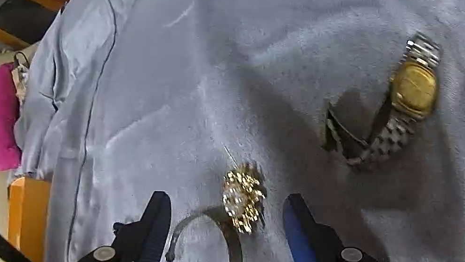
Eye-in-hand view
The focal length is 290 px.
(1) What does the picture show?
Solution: A gripper's two dark fingers reach toward a shiny gold ornament on a greyish-blue cloth, with a wristwatch lying to the right.
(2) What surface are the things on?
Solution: They are lying on a greyish-blue cloth with some wrinkles.
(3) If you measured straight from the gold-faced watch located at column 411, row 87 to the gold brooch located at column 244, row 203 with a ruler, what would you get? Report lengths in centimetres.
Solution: Around 10.5 cm.
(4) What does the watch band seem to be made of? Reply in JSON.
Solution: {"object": "watch band", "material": "metal"}
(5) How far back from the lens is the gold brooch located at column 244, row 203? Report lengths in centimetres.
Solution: Around 15.3 cm.
